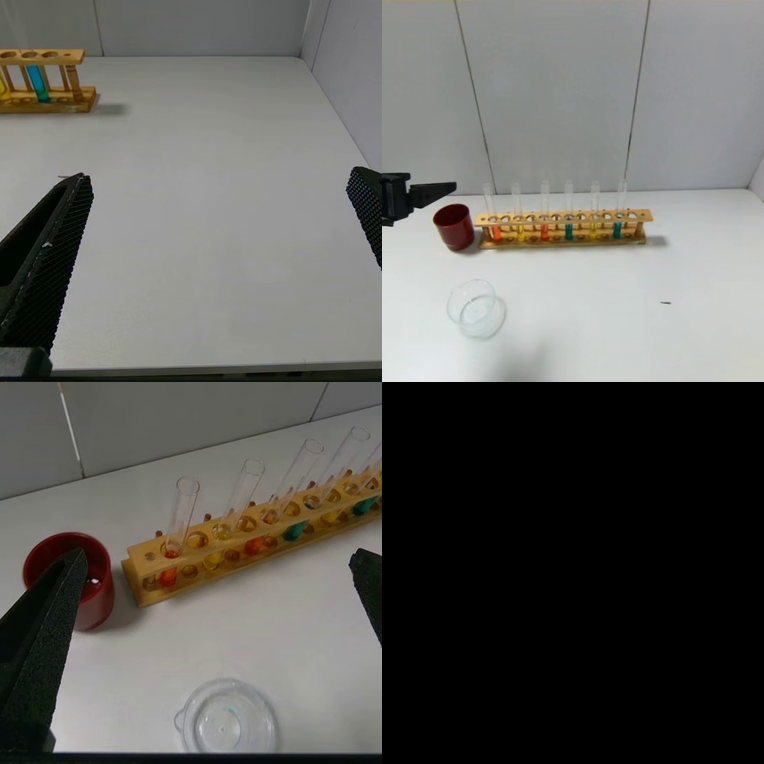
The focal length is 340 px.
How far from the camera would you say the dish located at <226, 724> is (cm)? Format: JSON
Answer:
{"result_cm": 36}
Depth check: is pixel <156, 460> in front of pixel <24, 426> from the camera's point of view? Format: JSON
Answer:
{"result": false}
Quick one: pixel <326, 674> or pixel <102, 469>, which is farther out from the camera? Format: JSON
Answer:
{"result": "pixel <102, 469>"}
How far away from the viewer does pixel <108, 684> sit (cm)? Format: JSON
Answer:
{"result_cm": 37}
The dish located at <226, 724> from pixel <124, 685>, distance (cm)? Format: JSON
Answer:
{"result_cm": 12}
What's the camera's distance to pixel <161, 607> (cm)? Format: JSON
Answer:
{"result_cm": 41}
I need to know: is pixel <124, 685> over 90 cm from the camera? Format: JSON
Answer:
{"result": false}
